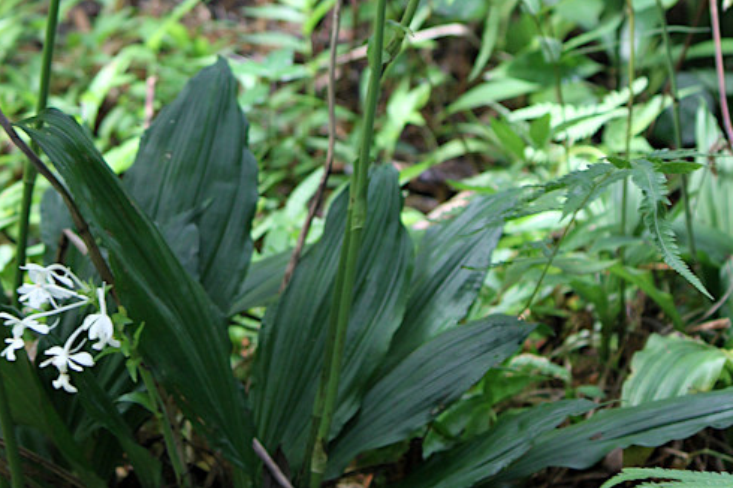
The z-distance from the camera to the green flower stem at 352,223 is 102 cm.
